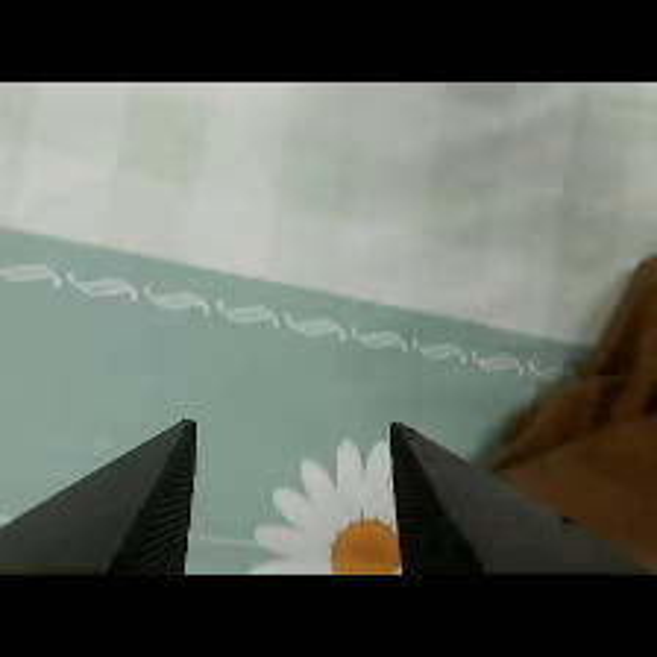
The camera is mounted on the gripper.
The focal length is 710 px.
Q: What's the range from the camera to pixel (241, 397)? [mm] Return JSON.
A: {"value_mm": 346}
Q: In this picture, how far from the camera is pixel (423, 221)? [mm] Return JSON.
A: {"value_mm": 371}
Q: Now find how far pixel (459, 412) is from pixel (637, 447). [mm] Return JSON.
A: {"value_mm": 103}
